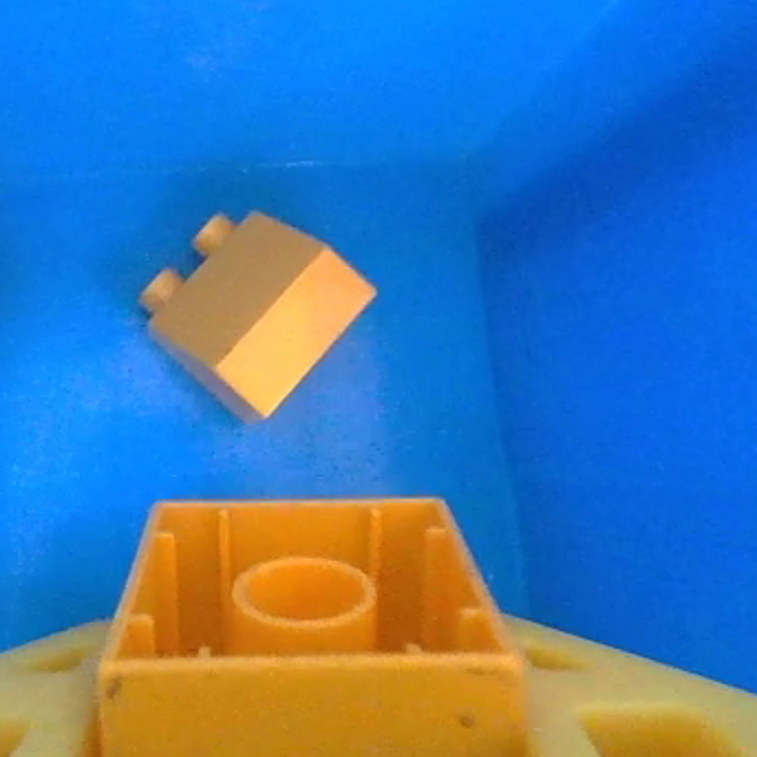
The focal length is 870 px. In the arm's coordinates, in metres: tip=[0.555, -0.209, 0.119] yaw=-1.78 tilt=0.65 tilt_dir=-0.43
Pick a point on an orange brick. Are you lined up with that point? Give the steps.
Orange brick: at (314, 683)
Where the gripper would land if lowered straight down: (301, 667)
Gap right in the image: about -0.004 m
Gap up in the image: about 0.004 m
Image right, in the arm's axes = (cos(yaw), sin(yaw)) = (cos(-1.78), sin(-1.78)) = (-0.208, -0.978)
Image up, in the arm's axes = (-sin(yaw), cos(yaw)) = (0.978, -0.208)
Move = gap right * image right + gap up * image up = -0.004 * (-0.208, -0.978) + 0.004 * (0.978, -0.208) = (0.005, 0.003) m
New position = tip + move = (0.555, -0.209) + (0.005, 0.003) = (0.560, -0.206) m
Length of the move = sqrt(0.005^2 + 0.003^2) = 0.006 m
Lined up (within 0.02 m)? 0.006 < 0.02, so yes
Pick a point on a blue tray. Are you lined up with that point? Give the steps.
Blue tray: at (676, 365)
Where the gripper would land if lowered straight down: (301, 667)
Gap right in the image: about 0.065 m
Gap up in the image: about 0.038 m
Image right, in the arm's axes = (cos(yaw), sin(yaw)) = (cos(-1.78), sin(-1.78)) = (-0.208, -0.978)
Image up, in the arm's axes = (-sin(yaw), cos(yaw)) = (0.978, -0.208)
Move = gap right * image right + gap up * image up = 0.065 * (-0.208, -0.978) + 0.038 * (0.978, -0.208) = (0.024, -0.071) m
New position = tip + move = (0.555, -0.209) + (0.024, -0.071) = (0.579, -0.280) m
Length of the move = sqrt(0.024^2 + (-0.071)^2) = 0.075 m
Lined up (within 0.02 m)? 0.075 >= 0.02, so no
